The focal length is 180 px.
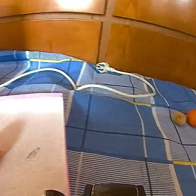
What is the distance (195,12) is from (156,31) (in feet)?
0.444

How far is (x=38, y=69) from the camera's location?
43.7 cm

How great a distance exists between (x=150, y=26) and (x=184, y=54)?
134mm

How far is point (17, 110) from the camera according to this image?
0.960 ft

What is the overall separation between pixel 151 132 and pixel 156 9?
0.342m

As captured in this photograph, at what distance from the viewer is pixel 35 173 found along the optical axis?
19.0cm

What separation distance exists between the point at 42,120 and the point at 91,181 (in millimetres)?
134

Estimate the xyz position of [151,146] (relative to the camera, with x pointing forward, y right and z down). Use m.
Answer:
(0.267, 0.086, 0.075)

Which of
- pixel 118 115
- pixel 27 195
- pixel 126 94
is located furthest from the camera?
pixel 126 94

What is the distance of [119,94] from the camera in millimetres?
352

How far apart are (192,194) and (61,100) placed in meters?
0.246

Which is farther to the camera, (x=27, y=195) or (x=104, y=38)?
(x=104, y=38)

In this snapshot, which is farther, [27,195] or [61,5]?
[61,5]

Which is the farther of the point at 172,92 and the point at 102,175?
the point at 172,92

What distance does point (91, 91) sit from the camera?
371 millimetres

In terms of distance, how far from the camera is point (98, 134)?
0.274m

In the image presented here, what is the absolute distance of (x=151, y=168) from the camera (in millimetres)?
225

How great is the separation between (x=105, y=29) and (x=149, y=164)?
14.76 inches

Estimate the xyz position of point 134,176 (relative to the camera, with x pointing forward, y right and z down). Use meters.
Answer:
(0.209, 0.046, 0.099)

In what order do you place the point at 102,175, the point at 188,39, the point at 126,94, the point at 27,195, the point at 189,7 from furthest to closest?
the point at 188,39 > the point at 189,7 > the point at 126,94 > the point at 102,175 > the point at 27,195

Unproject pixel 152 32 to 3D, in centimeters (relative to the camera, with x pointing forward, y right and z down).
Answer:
(46.2, 14.4, -19.0)

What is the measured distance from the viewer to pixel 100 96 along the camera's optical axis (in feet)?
1.155

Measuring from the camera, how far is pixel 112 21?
0.458m
